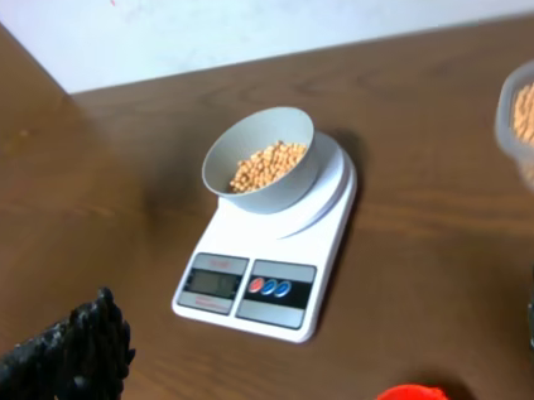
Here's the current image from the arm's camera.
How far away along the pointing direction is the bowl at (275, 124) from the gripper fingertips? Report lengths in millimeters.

352 mm

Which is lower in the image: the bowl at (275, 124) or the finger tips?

the finger tips

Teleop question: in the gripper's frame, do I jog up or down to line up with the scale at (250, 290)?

down

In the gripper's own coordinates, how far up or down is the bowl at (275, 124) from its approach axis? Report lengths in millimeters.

down by 67 mm

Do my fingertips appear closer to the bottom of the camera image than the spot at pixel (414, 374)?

no

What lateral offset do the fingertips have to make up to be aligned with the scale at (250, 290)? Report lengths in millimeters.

left by 58 mm

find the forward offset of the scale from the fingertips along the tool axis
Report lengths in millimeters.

218 mm

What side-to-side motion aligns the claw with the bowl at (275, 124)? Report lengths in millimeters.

left by 42 mm

